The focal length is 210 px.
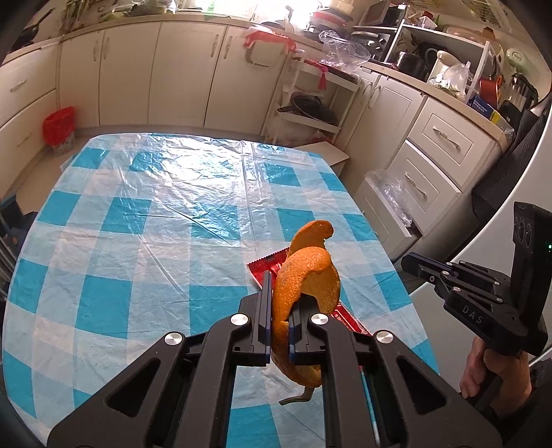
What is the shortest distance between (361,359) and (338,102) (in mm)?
1336

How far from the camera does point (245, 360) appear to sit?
66 millimetres

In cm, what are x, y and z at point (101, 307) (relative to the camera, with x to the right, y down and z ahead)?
(-15.2, 7.4, 12.9)

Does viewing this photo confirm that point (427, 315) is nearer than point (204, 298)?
No

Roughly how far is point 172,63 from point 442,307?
5.125ft

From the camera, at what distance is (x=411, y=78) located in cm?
59.0

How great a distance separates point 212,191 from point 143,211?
0.10m

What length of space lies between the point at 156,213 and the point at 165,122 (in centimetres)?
118.0

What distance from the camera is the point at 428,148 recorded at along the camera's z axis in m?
0.60

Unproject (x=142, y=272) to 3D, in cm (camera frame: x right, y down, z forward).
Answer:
(-12.5, 4.6, 17.0)

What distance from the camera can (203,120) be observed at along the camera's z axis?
1.14 meters

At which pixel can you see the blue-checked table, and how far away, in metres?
(145, 221), 0.209 metres

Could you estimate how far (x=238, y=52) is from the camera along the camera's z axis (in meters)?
0.86

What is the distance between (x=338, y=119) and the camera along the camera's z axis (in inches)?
43.16

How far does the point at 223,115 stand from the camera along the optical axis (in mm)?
1145

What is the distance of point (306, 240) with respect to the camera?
0.442ft

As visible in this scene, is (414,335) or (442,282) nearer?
(442,282)

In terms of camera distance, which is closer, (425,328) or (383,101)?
(425,328)

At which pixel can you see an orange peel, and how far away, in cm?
(307,272), 9.7 cm
